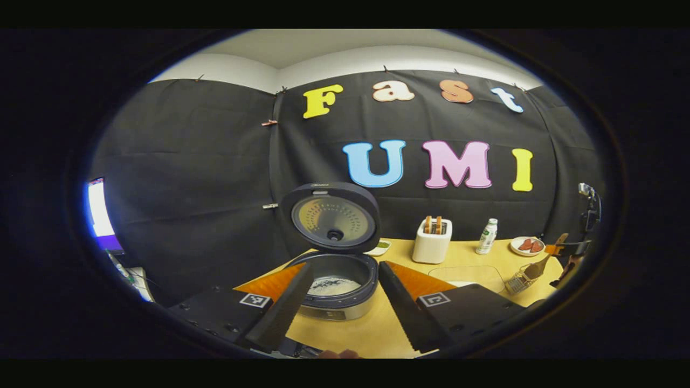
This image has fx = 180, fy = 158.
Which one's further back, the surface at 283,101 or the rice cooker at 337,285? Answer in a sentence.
The surface at 283,101, it's more distant.
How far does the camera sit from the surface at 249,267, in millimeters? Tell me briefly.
About 966mm.
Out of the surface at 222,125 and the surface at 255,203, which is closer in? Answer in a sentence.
The surface at 222,125 is nearer.
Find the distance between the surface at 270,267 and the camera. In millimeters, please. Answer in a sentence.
The depth is 1124mm.
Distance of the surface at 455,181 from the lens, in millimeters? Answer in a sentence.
I'd say 759mm.
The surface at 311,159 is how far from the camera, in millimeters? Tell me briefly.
Estimated at 991mm.
